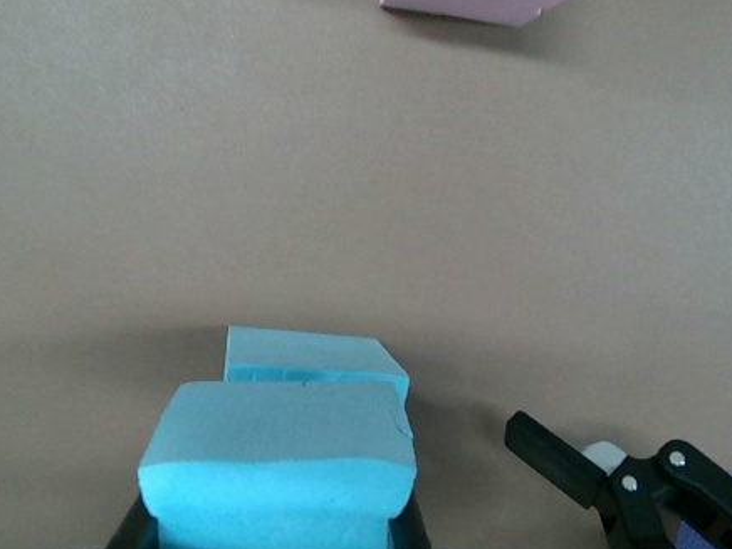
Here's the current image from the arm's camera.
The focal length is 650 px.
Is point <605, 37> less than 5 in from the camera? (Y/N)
N
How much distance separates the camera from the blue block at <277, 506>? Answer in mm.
136 mm
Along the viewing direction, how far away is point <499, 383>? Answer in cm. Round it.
29 cm
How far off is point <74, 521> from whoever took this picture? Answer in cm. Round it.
26 cm
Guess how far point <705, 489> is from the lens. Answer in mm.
221 mm
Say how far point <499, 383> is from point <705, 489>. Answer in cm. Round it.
9 cm
